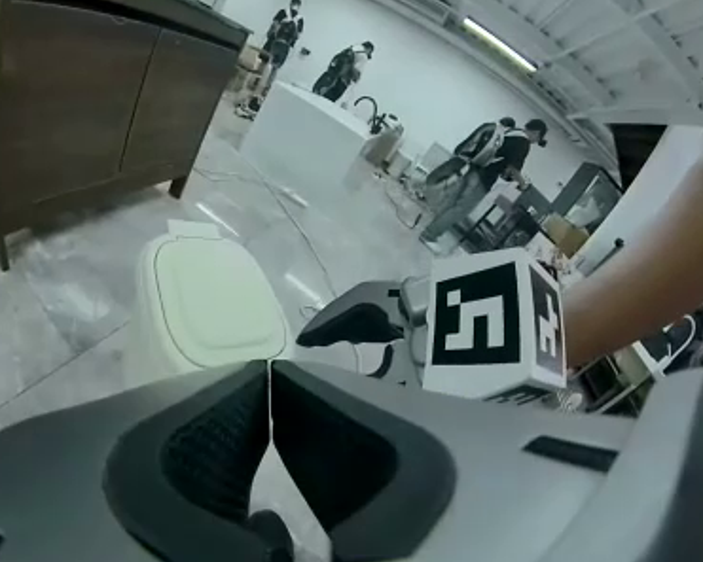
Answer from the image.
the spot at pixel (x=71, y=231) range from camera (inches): 24
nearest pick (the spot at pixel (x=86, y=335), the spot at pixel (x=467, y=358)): spot at pixel (x=467, y=358)
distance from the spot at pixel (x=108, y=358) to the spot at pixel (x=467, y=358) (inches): 29
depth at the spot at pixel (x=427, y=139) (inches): 184
